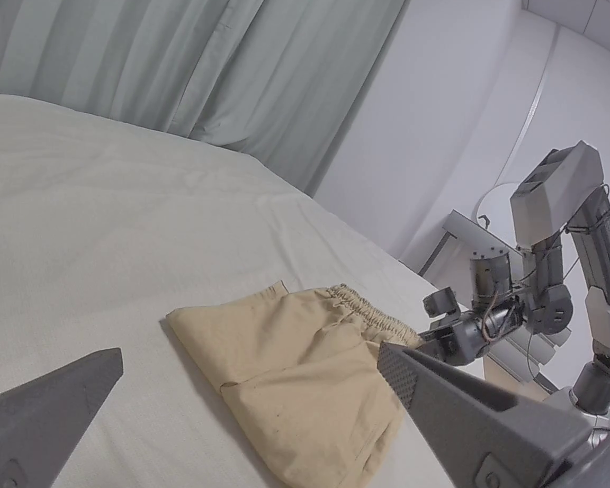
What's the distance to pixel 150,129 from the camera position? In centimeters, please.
99.2 centimeters

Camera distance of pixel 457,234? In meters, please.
2.173 meters

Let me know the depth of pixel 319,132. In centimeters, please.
192.3 centimeters

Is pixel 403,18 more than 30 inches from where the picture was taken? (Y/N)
Y

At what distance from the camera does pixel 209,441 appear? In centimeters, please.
20.1 centimeters

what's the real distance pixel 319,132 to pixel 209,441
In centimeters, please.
198.9 centimeters

